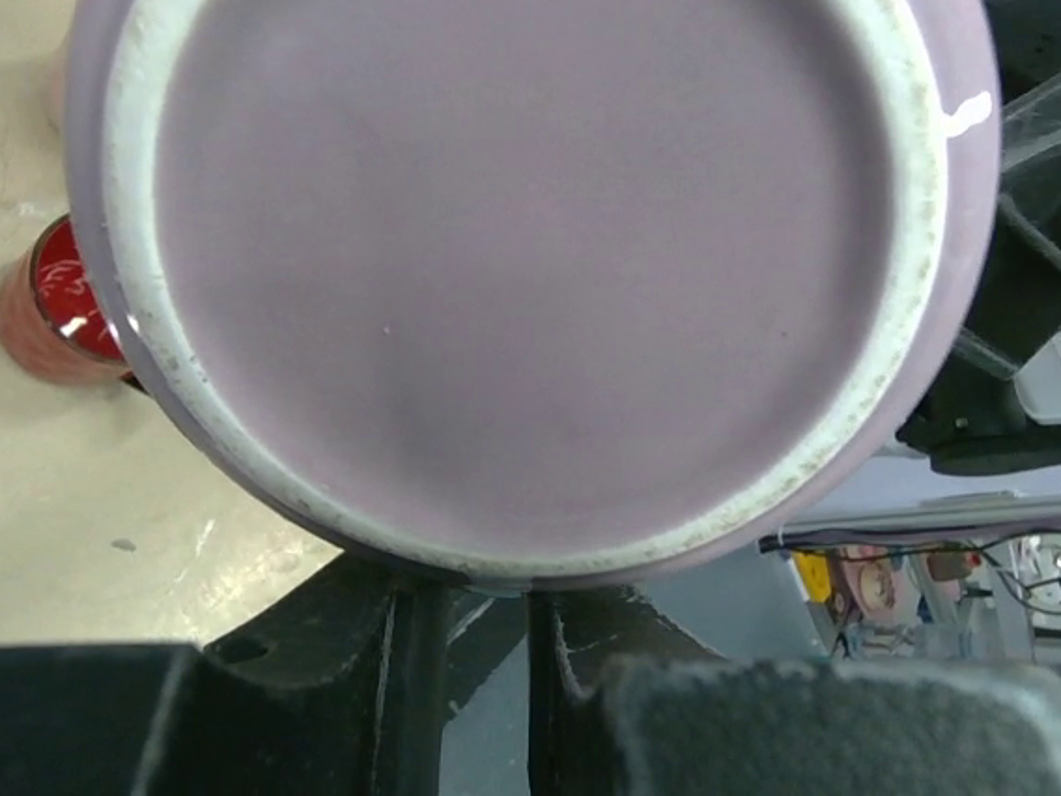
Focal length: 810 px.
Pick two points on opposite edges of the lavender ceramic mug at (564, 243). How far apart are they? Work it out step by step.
Physical size: about 8.5 cm
Endpoints: (81, 243), (985, 243)
Size in the image = 985 - 81 = 904 px
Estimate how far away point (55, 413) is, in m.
0.468
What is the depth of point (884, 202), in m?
0.067
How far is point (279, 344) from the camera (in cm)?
7.7
